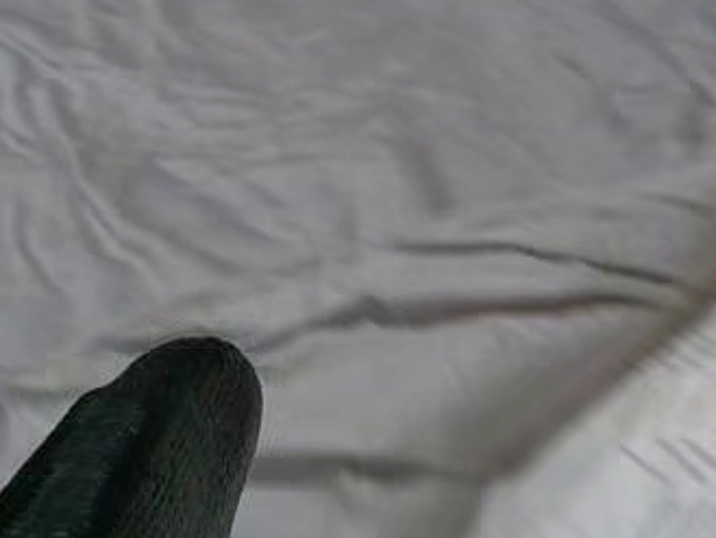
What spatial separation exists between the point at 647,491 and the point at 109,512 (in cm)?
38.3

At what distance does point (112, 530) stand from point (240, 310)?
38.8cm

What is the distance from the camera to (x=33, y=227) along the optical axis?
621 mm

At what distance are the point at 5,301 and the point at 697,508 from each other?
417 mm

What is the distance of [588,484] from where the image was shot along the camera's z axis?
1.355 ft

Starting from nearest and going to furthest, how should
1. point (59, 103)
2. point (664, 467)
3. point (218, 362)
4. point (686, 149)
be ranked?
point (218, 362) → point (664, 467) → point (686, 149) → point (59, 103)

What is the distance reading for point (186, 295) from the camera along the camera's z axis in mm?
536

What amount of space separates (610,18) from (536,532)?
45.7 cm

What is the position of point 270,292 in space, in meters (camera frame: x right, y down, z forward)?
(-0.043, 0.013, 0.457)

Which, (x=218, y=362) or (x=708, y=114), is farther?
(x=708, y=114)

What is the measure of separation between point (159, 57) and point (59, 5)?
0.15 meters

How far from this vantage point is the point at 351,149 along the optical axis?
2.099 ft

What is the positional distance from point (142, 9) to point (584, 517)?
0.66 metres

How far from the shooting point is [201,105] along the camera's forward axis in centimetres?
73.1

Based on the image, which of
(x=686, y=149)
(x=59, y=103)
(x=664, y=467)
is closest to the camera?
(x=664, y=467)

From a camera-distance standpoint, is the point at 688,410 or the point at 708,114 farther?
the point at 708,114

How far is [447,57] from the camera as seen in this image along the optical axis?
2.419ft

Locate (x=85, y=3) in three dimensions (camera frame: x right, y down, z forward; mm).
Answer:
(-254, -249, 880)

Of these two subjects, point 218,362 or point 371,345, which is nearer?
point 218,362

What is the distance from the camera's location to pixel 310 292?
17.56 inches

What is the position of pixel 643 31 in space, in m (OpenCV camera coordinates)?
(0.225, -0.187, 0.682)

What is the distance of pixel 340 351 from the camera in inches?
16.36

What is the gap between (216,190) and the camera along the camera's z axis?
0.63 meters
